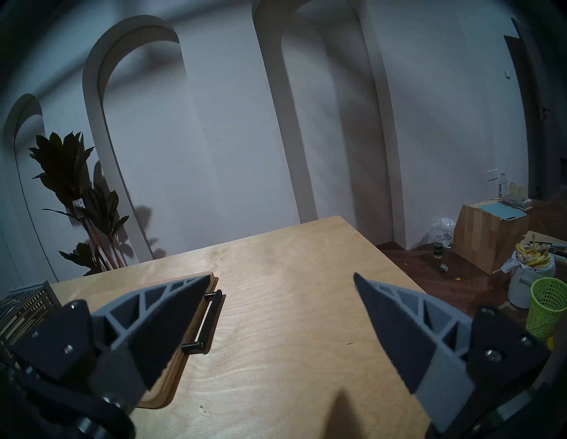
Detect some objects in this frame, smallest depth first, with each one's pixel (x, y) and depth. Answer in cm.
1. wooden tray: [163, 392], 18.8 cm
2. green potted plant: [68, 183], 121.4 cm
3. clear plastic bottle: [438, 247], 146.2 cm
4. clear plastic bag: [446, 226], 148.2 cm

